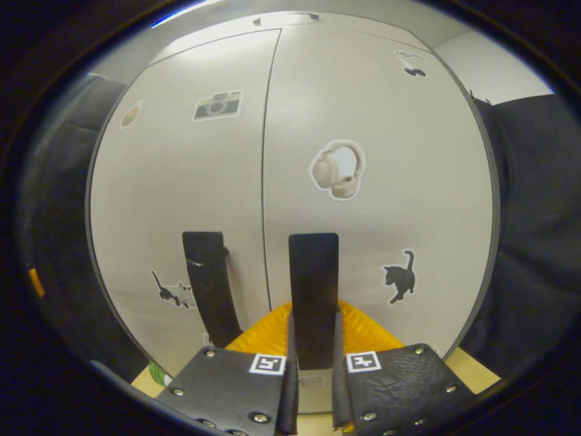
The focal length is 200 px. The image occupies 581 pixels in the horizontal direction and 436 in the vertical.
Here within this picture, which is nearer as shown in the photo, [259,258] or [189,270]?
[189,270]

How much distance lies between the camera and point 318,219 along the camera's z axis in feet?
0.468

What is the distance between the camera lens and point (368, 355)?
59mm

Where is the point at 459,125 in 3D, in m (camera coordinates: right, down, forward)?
(0.187, -0.124, 0.132)

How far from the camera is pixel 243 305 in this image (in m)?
0.149

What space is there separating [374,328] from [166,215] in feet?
0.613

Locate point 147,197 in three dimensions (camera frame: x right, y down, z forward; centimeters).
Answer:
(-13.7, -2.3, 14.7)

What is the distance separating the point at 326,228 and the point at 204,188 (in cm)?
10.4

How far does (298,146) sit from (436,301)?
21.5 centimetres

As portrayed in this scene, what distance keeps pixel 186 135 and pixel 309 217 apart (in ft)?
0.459

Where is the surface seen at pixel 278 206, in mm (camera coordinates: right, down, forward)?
(-9, -9, 144)

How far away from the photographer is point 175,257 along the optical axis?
0.488 feet

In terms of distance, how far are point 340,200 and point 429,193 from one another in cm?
8.4

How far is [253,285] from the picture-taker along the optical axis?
0.148 metres

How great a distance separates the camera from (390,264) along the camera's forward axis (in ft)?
0.462

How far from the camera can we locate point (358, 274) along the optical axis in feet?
0.467

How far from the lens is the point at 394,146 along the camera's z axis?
0.138m

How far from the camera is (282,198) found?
5.64 inches

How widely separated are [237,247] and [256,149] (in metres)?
0.088

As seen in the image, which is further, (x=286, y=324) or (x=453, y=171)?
(x=453, y=171)
